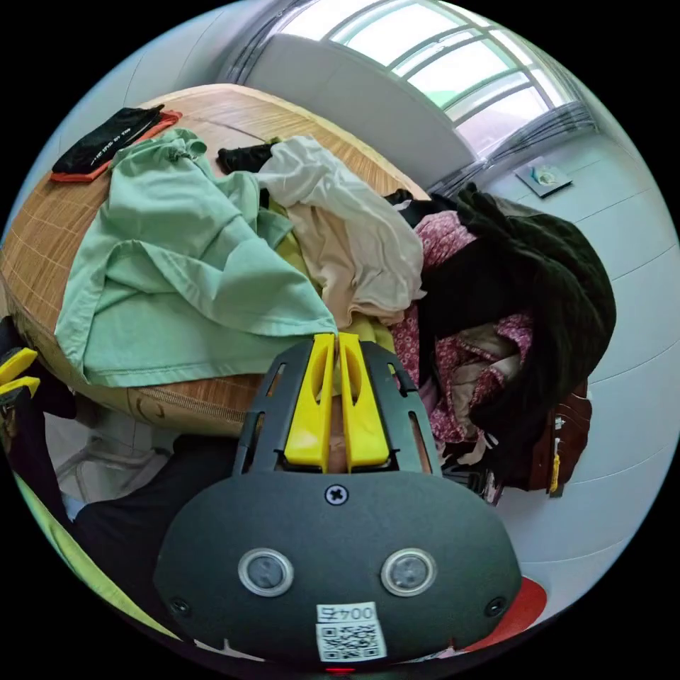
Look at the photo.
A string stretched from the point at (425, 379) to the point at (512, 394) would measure nine inches.
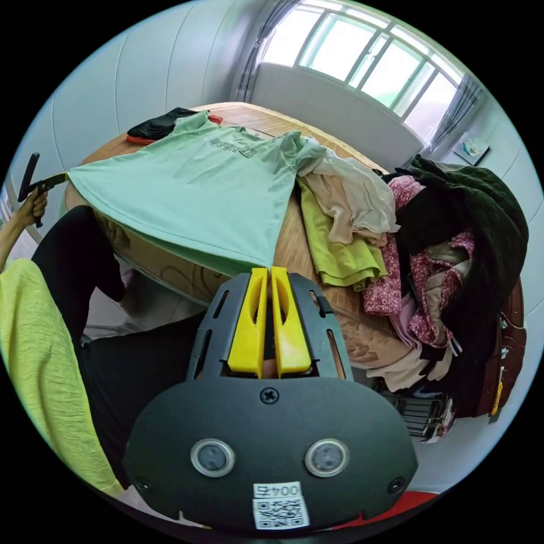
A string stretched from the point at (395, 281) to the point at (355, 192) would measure twelve inches.
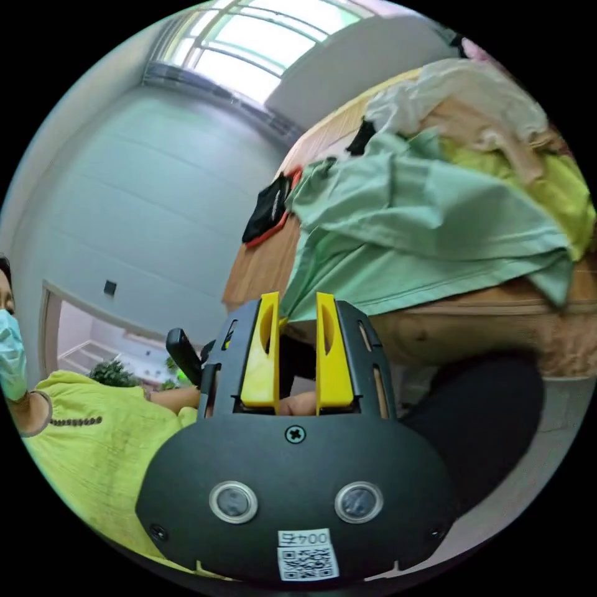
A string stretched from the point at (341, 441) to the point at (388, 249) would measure ten inches.
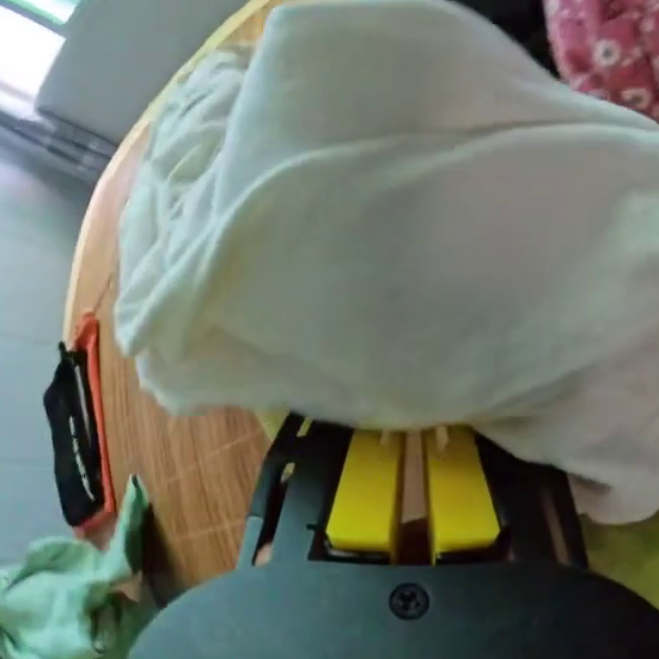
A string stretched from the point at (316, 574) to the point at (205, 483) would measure ten inches.
